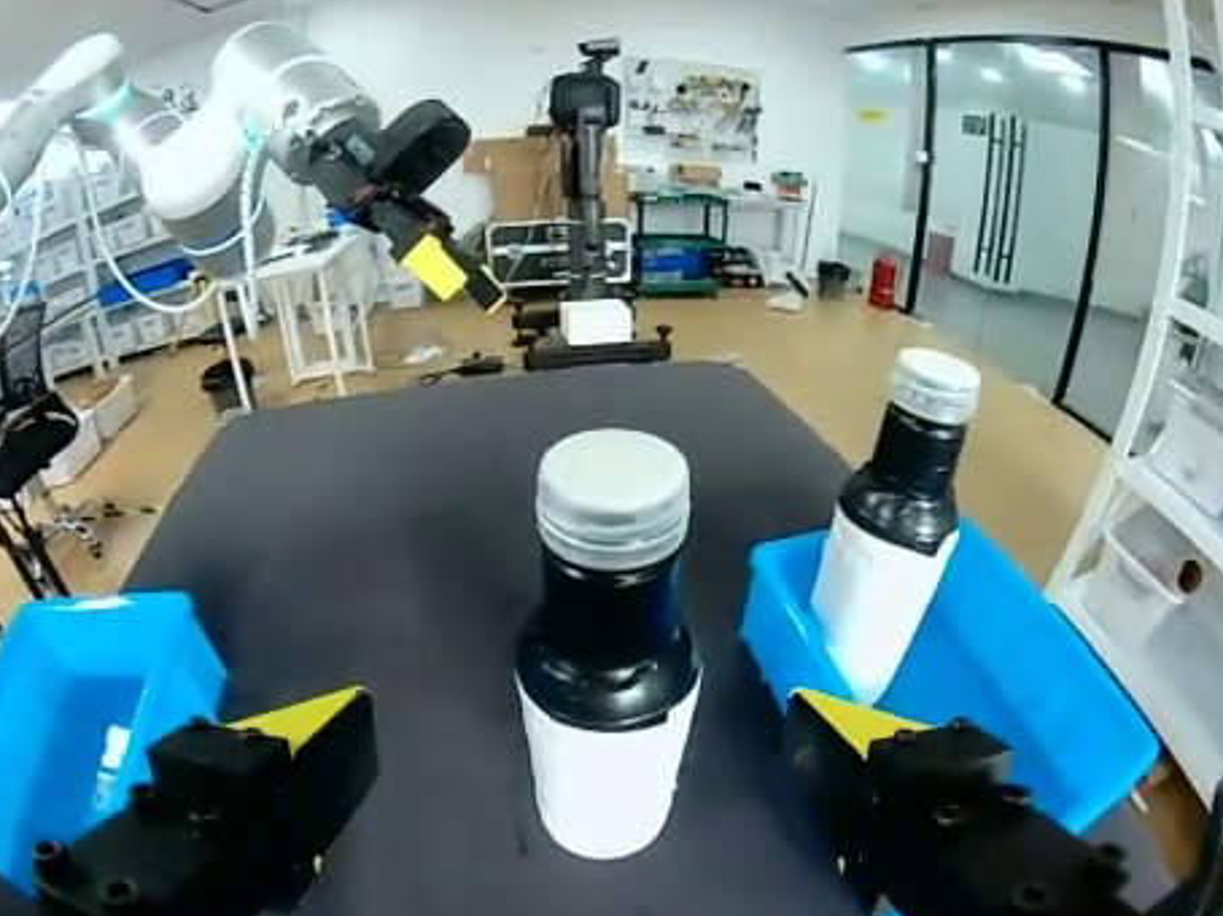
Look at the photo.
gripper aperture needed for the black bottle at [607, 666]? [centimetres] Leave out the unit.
5.6
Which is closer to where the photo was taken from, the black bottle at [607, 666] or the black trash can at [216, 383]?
black bottle
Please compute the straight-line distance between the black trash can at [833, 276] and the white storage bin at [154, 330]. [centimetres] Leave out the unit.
521.0
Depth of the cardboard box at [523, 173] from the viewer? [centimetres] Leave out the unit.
339.9
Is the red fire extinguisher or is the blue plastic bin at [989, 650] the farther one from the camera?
red fire extinguisher
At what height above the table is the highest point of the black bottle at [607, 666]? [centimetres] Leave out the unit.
19.6
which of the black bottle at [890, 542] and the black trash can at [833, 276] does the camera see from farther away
black trash can
